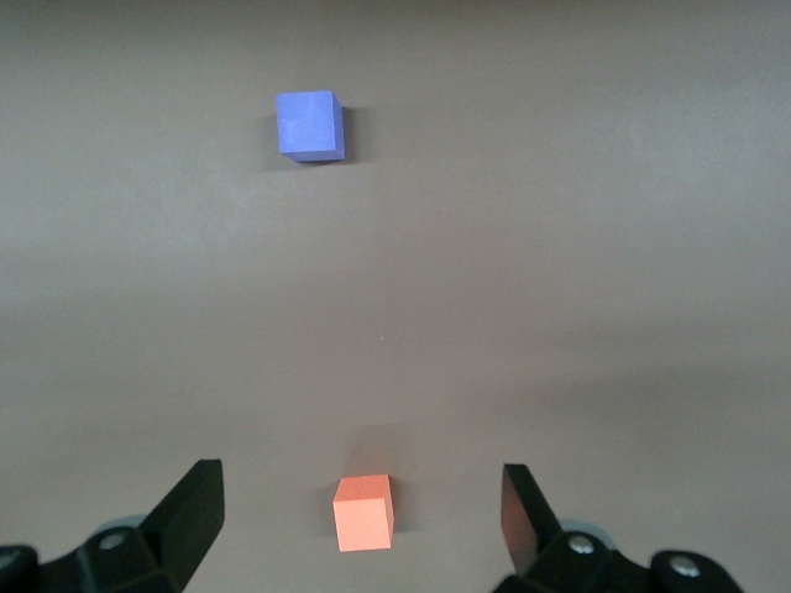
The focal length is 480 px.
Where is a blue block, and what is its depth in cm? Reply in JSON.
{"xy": [309, 116], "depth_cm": 49.5}
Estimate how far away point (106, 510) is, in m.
0.626
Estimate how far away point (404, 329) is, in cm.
58.0
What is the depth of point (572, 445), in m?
0.589
